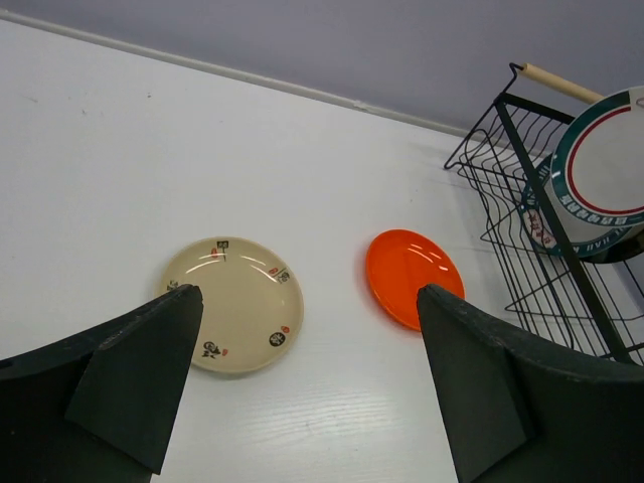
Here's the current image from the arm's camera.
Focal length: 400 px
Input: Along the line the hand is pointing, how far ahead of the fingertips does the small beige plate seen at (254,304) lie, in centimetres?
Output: about 13.5 cm
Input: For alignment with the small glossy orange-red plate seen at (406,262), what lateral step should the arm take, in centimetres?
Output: right: 11.8 cm
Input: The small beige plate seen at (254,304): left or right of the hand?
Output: left
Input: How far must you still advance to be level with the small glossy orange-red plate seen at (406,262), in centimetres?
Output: about 24.3 cm
